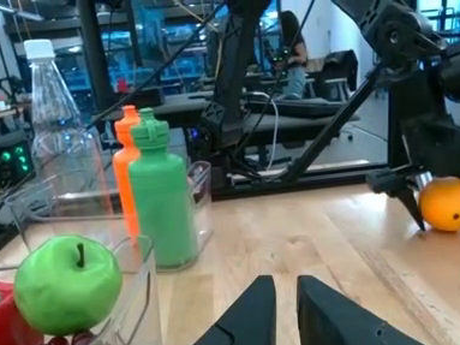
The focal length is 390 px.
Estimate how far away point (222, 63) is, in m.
0.649
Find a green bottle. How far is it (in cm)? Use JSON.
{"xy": [156, 170], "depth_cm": 47.4}
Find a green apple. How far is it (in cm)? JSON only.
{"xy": [69, 281], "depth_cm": 29.4}
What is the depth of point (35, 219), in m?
0.530
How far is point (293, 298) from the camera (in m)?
0.435
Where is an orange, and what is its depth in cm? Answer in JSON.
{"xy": [448, 202], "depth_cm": 51.2}
